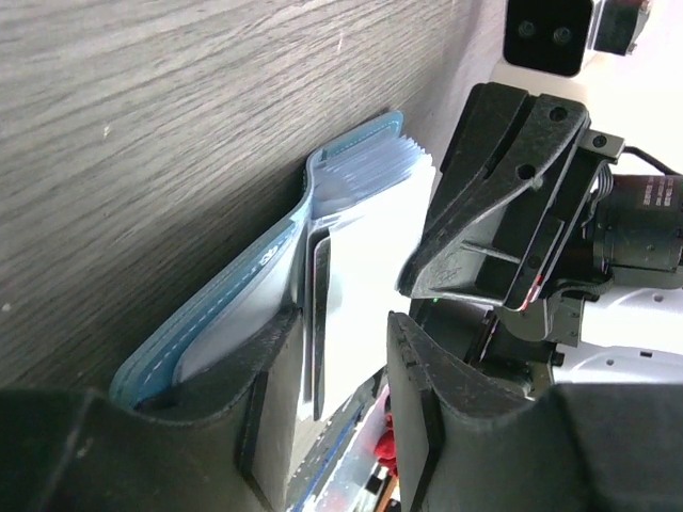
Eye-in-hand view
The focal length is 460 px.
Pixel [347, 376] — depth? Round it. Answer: approximately 18 cm
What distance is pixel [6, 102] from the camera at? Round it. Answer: approximately 6 cm
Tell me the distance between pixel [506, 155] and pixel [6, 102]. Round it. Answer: approximately 19 cm
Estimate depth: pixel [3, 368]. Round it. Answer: approximately 8 cm
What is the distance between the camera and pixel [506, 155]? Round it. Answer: approximately 21 cm
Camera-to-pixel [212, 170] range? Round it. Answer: approximately 11 cm
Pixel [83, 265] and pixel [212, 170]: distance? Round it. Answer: approximately 4 cm
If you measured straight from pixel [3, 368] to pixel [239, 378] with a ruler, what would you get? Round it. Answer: approximately 4 cm
